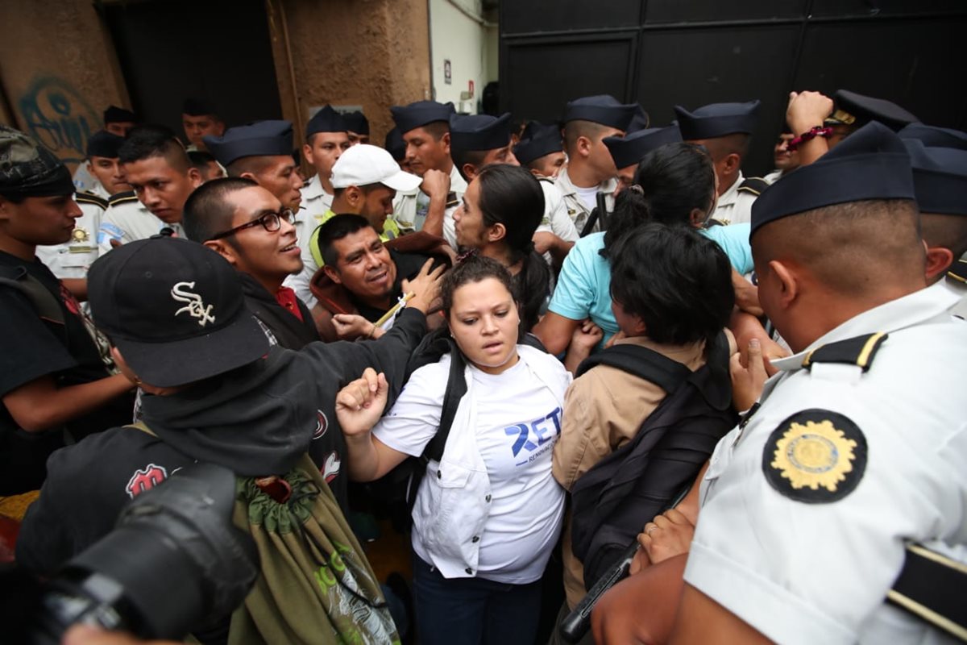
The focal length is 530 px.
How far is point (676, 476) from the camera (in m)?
0.88
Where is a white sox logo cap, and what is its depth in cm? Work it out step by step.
Location: (173, 311)
Opposite edges: (92, 265), (258, 358)
Size in the image = sqrt((258 - 92)^2 + (358 - 265)^2) = 190 px
Actual size ≈ 23.5 cm
Distance = focal length * actual size / size in the image = 530 * 23.5 / 190 = 65.6 cm
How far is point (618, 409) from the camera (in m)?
0.89
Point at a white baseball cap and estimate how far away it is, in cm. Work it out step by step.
Location: (371, 169)
Opposite edges: (333, 164), (421, 179)
Size in the image = sqrt((421 - 333)^2 + (179 - 164)^2) = 89 px
Actual size ≈ 27.1 cm
Distance = focal length * actual size / size in the image = 530 * 27.1 / 89 = 161.4 cm
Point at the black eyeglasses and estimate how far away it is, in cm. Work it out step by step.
Location: (261, 219)
Opposite edges: (208, 238), (292, 214)
Size in the image = sqrt((292 - 208)^2 + (238 - 214)^2) = 87 px
Actual size ≈ 18.9 cm
Distance = focal length * actual size / size in the image = 530 * 18.9 / 87 = 115.1 cm
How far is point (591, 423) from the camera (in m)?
0.90
